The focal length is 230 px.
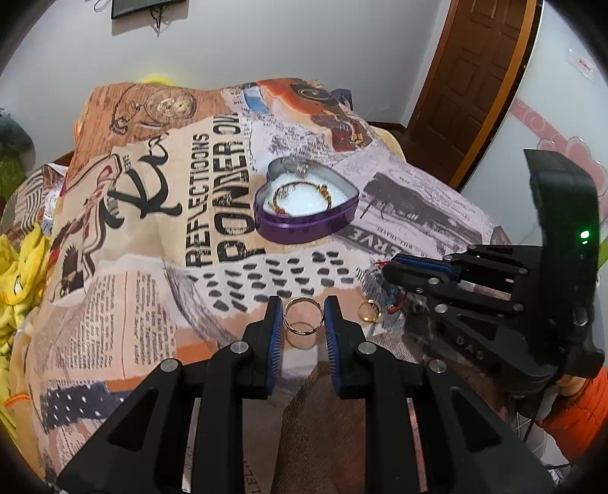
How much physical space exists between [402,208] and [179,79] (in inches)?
53.03

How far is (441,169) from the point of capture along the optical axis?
166.1cm

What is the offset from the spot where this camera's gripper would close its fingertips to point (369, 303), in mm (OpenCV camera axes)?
(52, 12, 48)

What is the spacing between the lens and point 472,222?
0.865 feet

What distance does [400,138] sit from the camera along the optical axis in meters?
1.89

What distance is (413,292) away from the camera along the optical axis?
14.8cm

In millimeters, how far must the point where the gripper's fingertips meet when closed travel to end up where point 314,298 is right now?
49

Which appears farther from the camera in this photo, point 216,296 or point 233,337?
point 216,296

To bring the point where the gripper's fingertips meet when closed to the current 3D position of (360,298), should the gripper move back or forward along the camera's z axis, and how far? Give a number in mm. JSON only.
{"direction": "forward", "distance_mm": 50}

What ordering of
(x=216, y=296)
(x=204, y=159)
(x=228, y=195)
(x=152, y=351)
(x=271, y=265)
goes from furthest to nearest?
(x=204, y=159)
(x=228, y=195)
(x=271, y=265)
(x=216, y=296)
(x=152, y=351)

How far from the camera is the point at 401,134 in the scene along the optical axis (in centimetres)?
194.6

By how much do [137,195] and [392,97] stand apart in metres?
2.15

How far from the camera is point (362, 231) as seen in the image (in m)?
0.23

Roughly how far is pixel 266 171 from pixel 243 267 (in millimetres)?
108

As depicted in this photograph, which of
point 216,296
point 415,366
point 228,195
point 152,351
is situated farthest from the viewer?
point 228,195

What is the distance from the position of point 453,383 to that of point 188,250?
20.1 cm

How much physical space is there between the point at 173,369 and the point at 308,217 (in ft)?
0.51

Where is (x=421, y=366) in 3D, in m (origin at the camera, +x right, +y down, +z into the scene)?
(0.042, 0.044, 0.069)

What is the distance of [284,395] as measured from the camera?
0.11m

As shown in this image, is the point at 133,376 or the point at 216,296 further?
the point at 216,296

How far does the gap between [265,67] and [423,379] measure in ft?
5.04

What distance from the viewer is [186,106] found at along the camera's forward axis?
1.387 ft

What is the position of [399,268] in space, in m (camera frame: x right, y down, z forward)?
(0.071, 0.017, 0.164)

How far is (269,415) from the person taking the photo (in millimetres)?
98

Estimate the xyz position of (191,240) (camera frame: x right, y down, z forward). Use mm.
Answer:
(-100, -4, 190)

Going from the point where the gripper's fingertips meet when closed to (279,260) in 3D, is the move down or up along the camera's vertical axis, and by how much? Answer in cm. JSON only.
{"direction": "up", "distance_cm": 2.1}
